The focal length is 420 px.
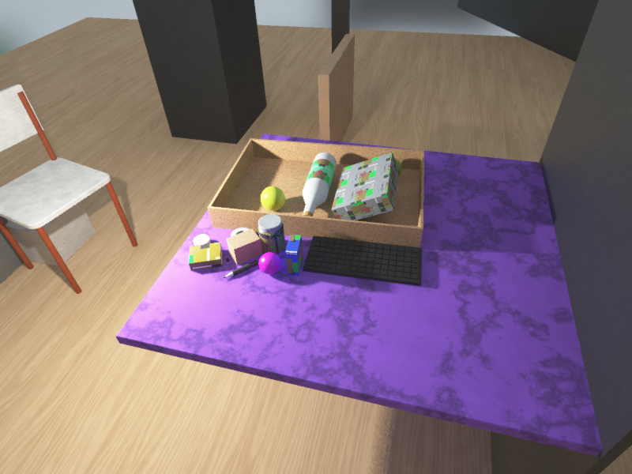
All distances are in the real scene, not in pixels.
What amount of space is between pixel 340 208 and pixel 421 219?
227 millimetres

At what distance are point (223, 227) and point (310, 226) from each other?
265mm

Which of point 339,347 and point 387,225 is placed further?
point 387,225

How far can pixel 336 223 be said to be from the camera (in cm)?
115.1

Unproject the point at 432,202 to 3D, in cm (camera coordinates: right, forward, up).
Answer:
(36.0, 130.8, 10.6)

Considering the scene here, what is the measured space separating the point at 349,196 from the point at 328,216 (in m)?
0.097

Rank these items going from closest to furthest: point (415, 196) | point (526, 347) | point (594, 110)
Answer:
1. point (526, 347)
2. point (594, 110)
3. point (415, 196)

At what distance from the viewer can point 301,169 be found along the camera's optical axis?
1.466m

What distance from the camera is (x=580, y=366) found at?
88.2 centimetres

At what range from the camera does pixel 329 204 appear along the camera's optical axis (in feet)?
4.314

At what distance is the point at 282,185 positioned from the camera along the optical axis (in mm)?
1399

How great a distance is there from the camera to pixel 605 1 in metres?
1.080

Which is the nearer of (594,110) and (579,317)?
(579,317)

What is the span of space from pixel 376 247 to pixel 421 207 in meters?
0.171

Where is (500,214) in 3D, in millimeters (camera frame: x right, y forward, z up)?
(546, 1254, 67)

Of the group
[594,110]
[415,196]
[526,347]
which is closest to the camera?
[526,347]

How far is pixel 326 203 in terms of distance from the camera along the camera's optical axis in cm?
131.8

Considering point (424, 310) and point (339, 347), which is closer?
point (339, 347)

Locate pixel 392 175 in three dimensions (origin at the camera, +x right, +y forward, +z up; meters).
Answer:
(0.222, 1.232, 0.178)

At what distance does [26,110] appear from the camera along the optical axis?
2.014 m

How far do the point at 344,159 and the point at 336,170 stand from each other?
0.167ft

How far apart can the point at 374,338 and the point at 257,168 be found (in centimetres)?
78.1

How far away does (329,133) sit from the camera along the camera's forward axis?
2724mm
